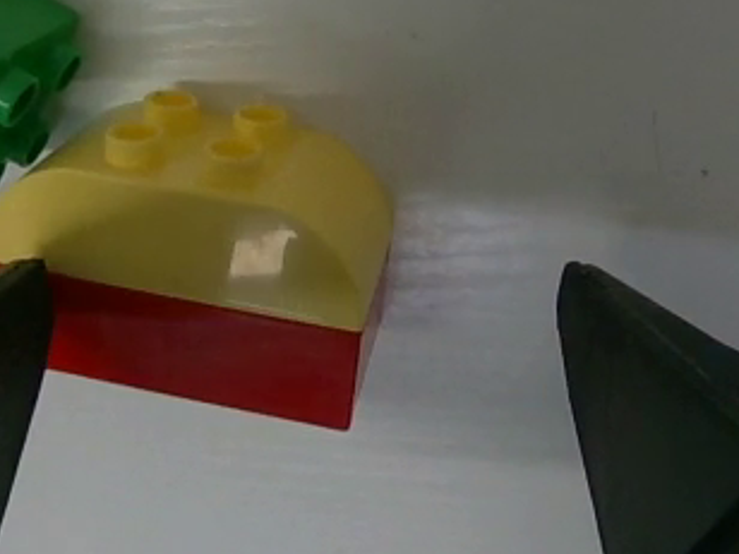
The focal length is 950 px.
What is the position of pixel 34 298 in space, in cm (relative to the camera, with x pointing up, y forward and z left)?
(-0.3, 14.2, 5.1)

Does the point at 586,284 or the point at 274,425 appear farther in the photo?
the point at 274,425

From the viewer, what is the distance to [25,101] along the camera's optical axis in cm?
14.3

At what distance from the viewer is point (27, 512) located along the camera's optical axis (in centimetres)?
22.0

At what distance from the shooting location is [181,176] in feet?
0.459

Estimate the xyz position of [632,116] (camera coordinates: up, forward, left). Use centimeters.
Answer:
(2.7, 15.4, -4.3)

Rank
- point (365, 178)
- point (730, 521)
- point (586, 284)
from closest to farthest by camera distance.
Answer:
1. point (730, 521)
2. point (586, 284)
3. point (365, 178)

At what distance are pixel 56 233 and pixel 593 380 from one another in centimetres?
8.2

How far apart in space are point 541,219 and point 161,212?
6.6 centimetres

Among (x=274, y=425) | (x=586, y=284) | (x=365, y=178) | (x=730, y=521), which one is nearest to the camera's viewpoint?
(x=730, y=521)

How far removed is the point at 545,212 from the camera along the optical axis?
165 mm

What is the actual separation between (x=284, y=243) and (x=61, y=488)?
0.108 metres

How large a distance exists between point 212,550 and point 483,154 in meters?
0.112

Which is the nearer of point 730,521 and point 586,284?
point 730,521

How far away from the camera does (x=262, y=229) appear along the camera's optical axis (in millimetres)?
138

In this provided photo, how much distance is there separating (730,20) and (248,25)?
0.078 metres

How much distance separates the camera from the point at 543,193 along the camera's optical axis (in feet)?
0.535

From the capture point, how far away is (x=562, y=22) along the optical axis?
0.488 ft

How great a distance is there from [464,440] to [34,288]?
0.295 ft

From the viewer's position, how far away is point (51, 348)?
15.5cm

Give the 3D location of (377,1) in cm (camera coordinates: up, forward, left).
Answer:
(4.5, 15.1, -0.1)

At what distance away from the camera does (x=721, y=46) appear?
147 mm

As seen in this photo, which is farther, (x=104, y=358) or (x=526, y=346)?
(x=526, y=346)
